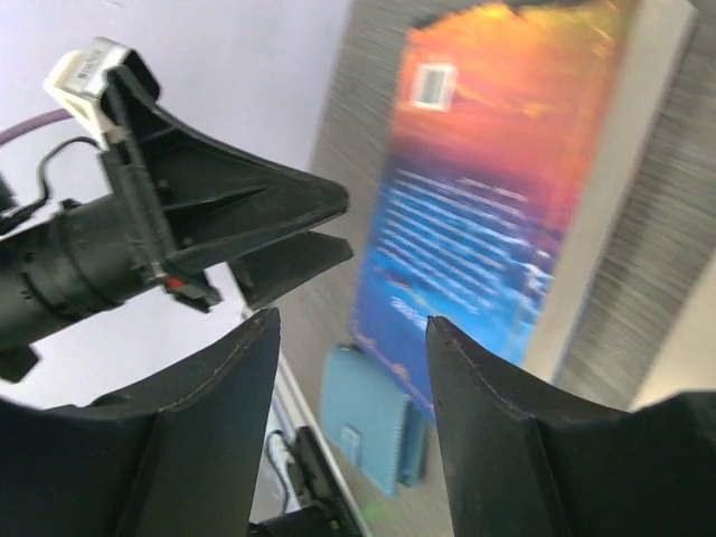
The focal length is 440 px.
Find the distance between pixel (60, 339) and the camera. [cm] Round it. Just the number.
49

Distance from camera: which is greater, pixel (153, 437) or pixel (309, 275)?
pixel (309, 275)

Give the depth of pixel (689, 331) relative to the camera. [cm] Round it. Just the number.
14

